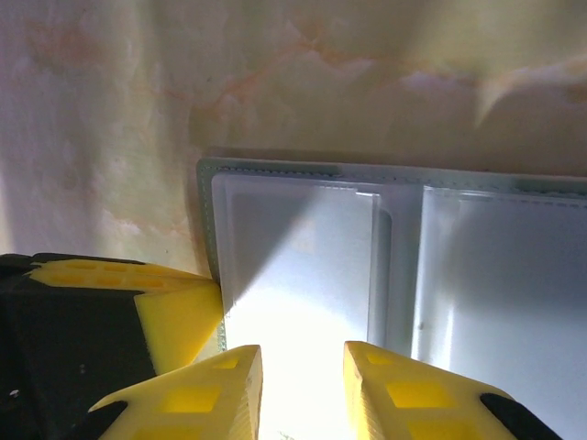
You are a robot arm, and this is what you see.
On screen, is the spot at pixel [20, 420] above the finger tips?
No.
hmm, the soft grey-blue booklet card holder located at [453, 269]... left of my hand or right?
The answer is right.
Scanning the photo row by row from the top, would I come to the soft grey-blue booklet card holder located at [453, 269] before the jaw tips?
Yes.
